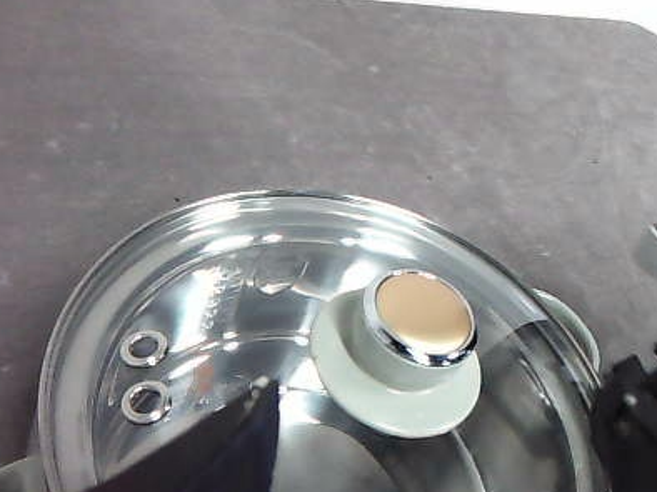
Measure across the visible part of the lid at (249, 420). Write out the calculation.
Real size ≈ 23.6 cm
Edge pixels: (39, 420), (586, 420)
Size in the image = 586 - 39 = 547 px
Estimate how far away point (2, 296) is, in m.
0.437
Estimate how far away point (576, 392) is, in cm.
37.4
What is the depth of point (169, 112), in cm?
60.4
